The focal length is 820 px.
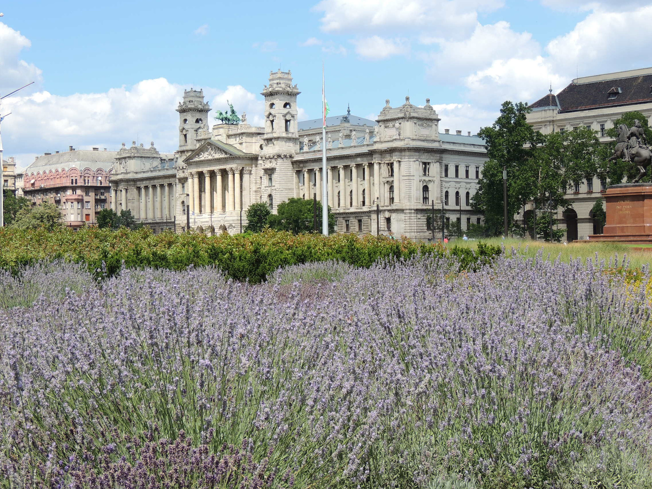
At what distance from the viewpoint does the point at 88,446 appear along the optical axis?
5836mm

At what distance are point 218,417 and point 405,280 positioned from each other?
370 inches

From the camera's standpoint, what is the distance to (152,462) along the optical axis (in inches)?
200

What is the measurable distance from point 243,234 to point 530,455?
2892cm

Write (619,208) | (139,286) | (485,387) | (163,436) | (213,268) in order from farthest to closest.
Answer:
(619,208)
(213,268)
(139,286)
(485,387)
(163,436)

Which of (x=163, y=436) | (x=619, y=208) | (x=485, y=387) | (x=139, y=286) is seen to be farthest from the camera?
(x=619, y=208)

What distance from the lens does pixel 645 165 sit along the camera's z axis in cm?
3368

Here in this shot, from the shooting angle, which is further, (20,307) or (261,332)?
(20,307)

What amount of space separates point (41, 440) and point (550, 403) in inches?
156

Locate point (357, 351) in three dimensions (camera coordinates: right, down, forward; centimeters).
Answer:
(30, 103, 785)

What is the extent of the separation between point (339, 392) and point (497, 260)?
13575mm

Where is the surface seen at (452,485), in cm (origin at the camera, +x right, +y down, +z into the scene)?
(92, 175, 593)

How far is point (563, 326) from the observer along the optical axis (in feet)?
29.6

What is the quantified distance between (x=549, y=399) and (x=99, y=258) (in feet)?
57.8

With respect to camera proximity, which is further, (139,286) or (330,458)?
(139,286)

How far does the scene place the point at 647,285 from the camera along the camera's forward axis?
48.4 ft

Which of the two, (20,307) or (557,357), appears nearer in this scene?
(557,357)

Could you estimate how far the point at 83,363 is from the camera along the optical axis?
21.5 ft

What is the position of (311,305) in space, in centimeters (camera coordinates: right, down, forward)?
(-19, 77, 1036)

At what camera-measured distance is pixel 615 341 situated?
9859mm

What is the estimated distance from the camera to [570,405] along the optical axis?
6874 mm

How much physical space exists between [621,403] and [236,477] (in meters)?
3.82

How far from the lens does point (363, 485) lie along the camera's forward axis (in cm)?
627
